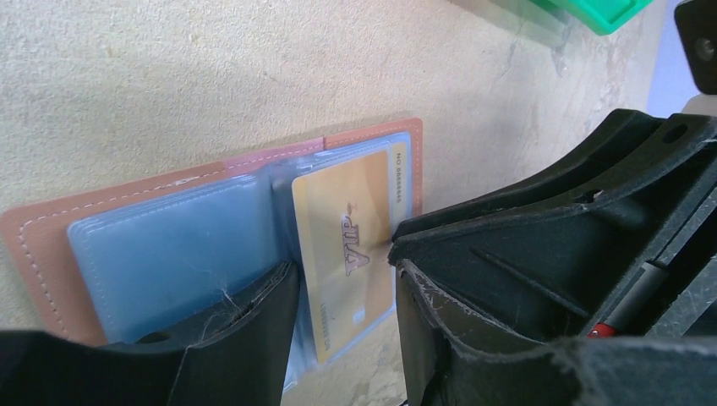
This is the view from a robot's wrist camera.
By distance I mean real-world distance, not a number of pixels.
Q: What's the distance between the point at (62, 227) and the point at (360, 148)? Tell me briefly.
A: Approximately 10.8 cm.
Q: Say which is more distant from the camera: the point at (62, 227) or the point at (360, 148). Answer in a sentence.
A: I think the point at (360, 148).
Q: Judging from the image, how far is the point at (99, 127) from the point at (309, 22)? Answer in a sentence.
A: I'd say 8.2 cm.
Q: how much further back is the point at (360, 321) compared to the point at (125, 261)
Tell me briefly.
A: 7.5 cm farther.
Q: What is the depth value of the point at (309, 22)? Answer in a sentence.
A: I'd say 14.0 cm.
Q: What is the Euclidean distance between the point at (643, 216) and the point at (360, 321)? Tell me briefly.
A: Just about 12.7 cm.
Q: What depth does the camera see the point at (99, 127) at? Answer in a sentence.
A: It's about 10.2 cm away.
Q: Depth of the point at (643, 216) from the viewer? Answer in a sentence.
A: It's roughly 12.5 cm from the lens.
